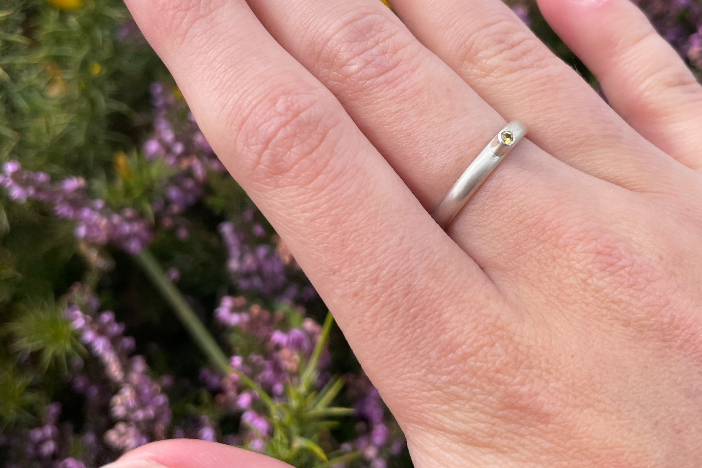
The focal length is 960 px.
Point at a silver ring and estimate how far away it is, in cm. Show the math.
Pixel: (478, 172)
Opposite edges: (436, 222), (520, 122)
Size in the image = √((520 - 436)² + (222 - 122)²) = 131 px
Physical size ≈ 1.8 cm
Depth = focal length · physical size / size in the image = 960 · 1.8 / 131 = 13.2 cm
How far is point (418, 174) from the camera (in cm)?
13.9
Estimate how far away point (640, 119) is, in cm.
16.7
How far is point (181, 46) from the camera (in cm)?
13.8
